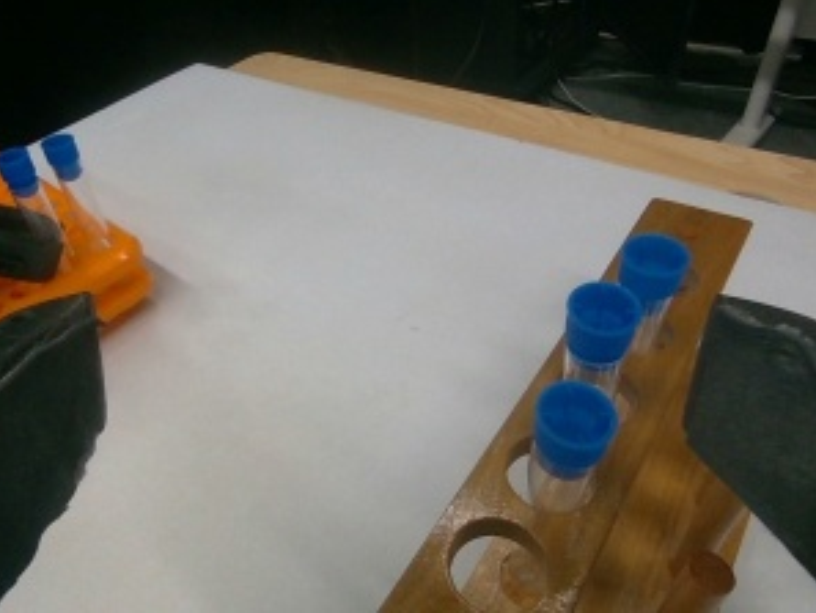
1. Determine the physical width of the blue cap at (578, 419). Give it in centimetres. Just the number.
1.6
2. Figure out whether the blue cap at (578, 419) or the blue-capped test tube at (59, 147) is nearer the camera.
blue cap
3. How far do you reckon the blue cap at (578, 419) is from the blue-capped test tube at (59, 147), in centimetres? Just the number.
26.5
